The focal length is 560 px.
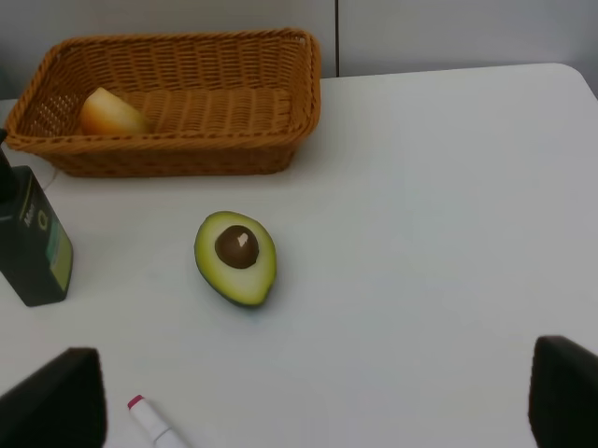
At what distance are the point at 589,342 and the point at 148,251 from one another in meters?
0.365

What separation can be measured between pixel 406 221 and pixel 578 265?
143 millimetres

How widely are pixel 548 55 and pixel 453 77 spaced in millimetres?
123

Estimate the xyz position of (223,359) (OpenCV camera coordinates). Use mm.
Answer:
(-55, 100, 427)

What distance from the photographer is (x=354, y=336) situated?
43.2cm

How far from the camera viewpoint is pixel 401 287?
0.461 metres

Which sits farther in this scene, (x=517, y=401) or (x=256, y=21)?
(x=256, y=21)

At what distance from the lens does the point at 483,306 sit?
0.443m

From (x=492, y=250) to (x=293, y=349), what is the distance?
0.191 meters

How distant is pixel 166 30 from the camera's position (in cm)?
66.9

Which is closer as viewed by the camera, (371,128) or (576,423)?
(576,423)

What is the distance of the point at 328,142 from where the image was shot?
1.964ft

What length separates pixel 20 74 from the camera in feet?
2.333

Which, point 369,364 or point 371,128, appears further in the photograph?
point 371,128

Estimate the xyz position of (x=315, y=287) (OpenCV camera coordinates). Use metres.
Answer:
(0.015, 0.049, 0.468)

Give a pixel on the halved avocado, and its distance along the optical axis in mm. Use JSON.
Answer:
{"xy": [236, 257], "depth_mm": 440}

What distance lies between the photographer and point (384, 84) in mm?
666

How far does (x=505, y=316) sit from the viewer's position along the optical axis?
0.435 m
